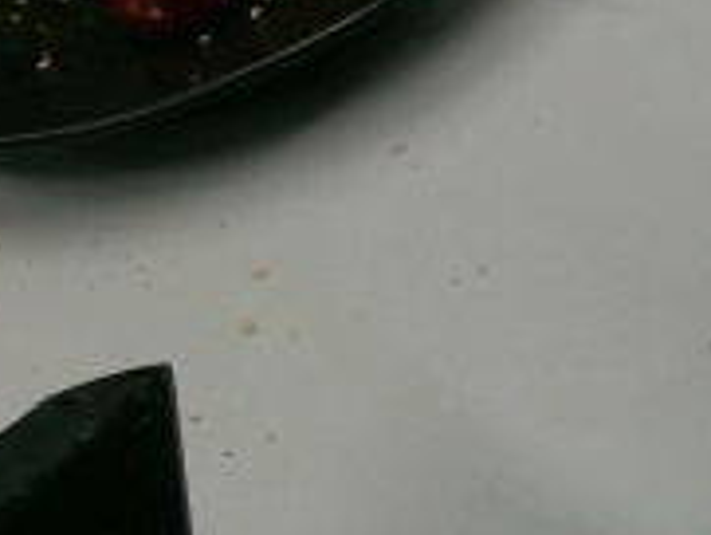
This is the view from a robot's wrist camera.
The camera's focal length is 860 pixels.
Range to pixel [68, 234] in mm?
201 millimetres
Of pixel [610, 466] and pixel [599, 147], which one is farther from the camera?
pixel [599, 147]
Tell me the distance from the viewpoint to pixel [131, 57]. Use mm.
220 millimetres
